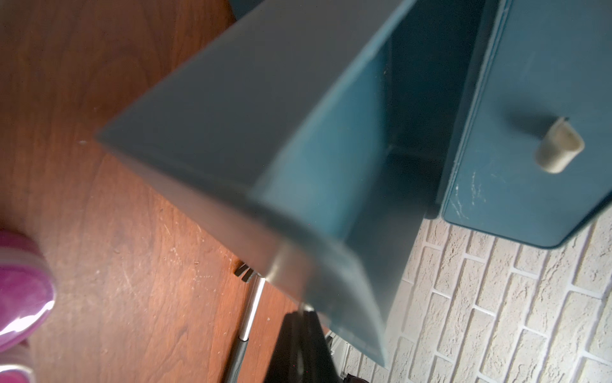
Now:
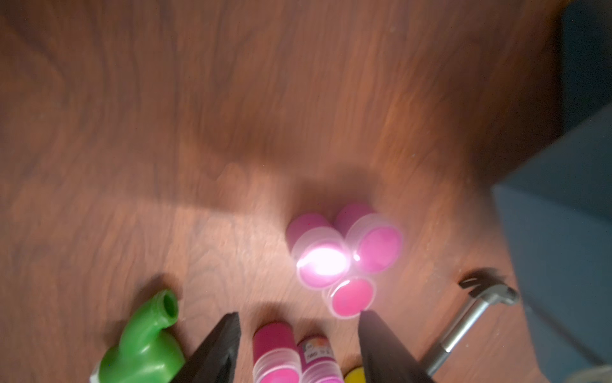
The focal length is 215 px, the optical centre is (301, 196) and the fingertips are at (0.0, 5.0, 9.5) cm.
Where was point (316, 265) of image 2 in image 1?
out of view
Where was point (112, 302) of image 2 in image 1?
out of view
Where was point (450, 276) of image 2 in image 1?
[223, 269]
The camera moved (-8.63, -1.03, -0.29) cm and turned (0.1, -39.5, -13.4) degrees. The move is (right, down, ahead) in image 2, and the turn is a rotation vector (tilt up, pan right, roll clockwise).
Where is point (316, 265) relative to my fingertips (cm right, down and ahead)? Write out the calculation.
In image 1: out of view, so can't triangulate
Depth by eye ~ 11.8 cm
Right of the camera ~ 0.8 cm
Down from the camera ~ 3.5 cm
From the fingertips = (right, down, depth) - fingertips = (0.8, 3.5, 11.8) - (0.0, 5.0, 9.5) = (0.8, -1.5, 2.3) cm
Between the fingers? no
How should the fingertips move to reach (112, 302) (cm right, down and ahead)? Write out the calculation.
In image 1: out of view, so can't triangulate
Depth by eye ~ 13.4 cm
Right of the camera ~ -11.9 cm
Down from the camera ~ 6.2 cm
From the fingertips = (right, down, depth) - fingertips = (-11.9, 6.2, 13.4) - (0.0, 5.0, 9.5) = (-11.9, 1.2, 3.9) cm
Between the fingers? no
